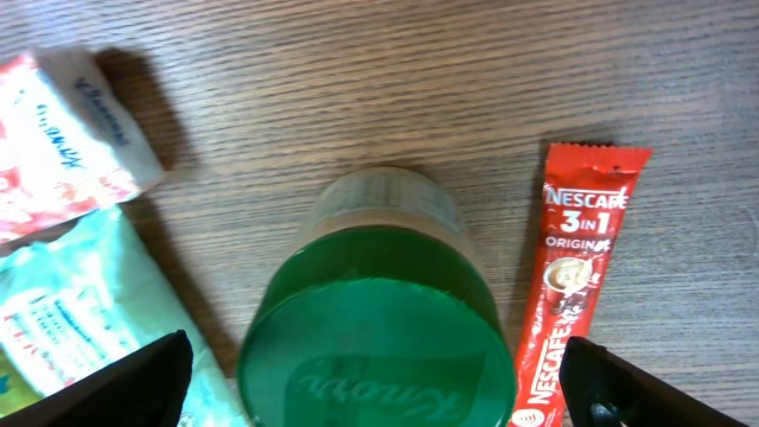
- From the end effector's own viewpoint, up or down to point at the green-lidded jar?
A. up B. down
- A. up
